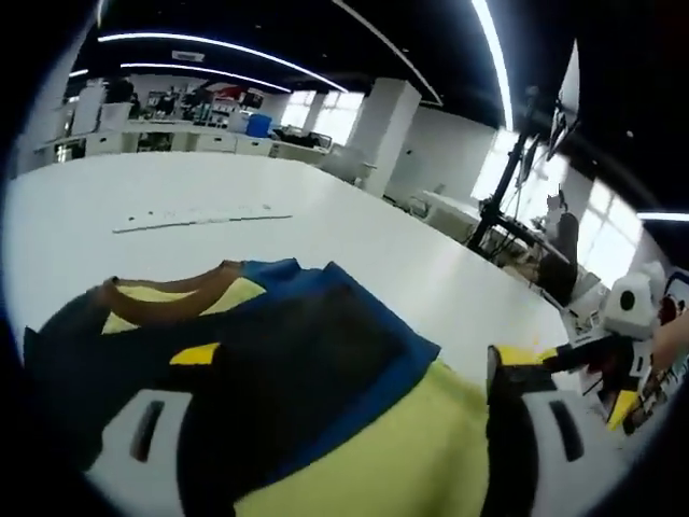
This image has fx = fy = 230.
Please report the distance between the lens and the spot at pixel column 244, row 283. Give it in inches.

6.2

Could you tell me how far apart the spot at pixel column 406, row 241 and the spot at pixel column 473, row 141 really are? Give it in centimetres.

464.5

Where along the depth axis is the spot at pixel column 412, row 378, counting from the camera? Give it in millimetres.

142

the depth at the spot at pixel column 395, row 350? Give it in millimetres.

162

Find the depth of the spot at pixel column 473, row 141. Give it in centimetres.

377.4

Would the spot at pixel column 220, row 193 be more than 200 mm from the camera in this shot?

Yes

